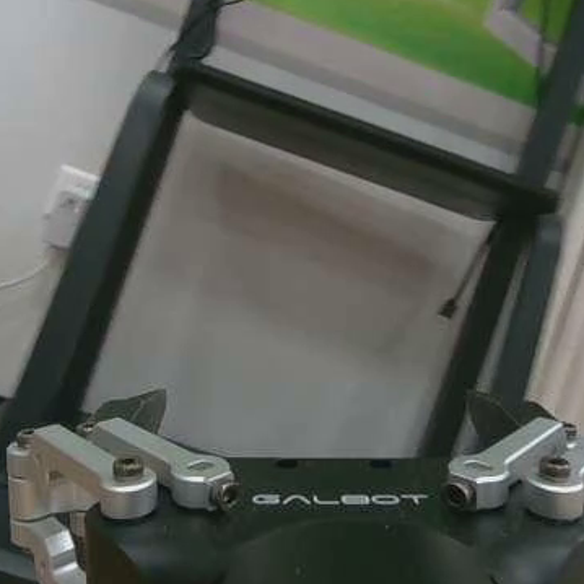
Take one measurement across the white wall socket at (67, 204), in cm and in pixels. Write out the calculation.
Physical size ~ 12.0 cm
Opposite edges: (52, 244), (80, 171)
Apparent size = sqrt((80 - 52)**2 + (244 - 171)**2) = 78 px
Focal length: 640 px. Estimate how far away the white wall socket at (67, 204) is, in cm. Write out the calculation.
Depth = focal length * physical size / apparent size = 640 * 12.0 / 78 = 98.5 cm
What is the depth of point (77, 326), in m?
0.718
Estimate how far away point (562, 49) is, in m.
0.917
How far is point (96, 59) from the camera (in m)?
0.985
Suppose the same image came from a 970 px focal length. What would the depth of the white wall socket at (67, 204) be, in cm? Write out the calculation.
Depth = focal length * physical size / apparent size = 970 * 12.0 / 78 = 149.2 cm
